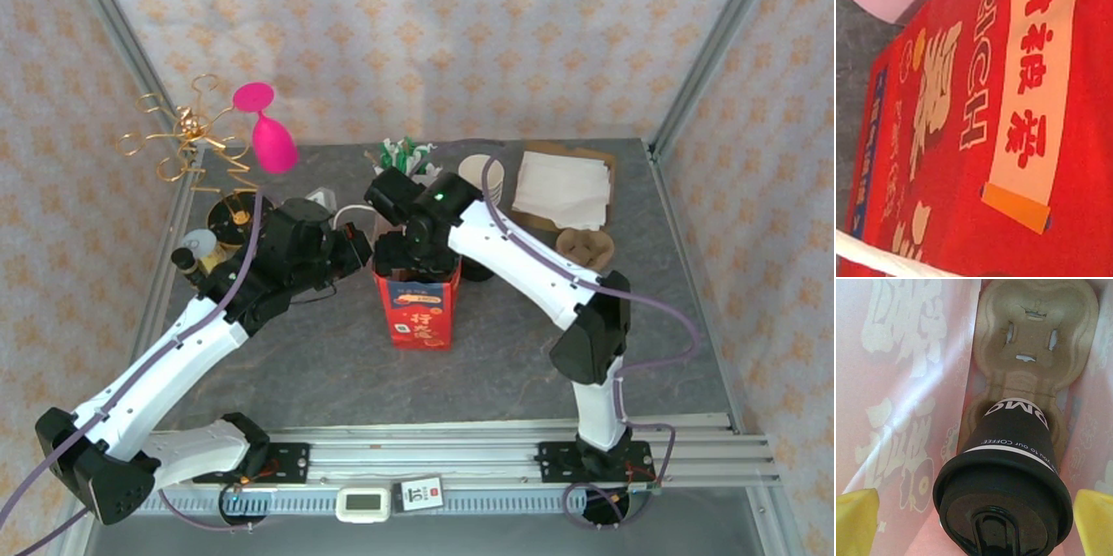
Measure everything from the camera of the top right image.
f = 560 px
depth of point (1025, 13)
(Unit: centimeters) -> 15.6 centimeters
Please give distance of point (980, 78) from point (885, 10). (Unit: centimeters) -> 20.8 centimeters
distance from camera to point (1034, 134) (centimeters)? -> 13.9 centimeters
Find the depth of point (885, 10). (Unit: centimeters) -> 36.9 centimeters
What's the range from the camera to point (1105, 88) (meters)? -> 0.115 meters
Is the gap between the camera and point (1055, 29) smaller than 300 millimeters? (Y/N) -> Y
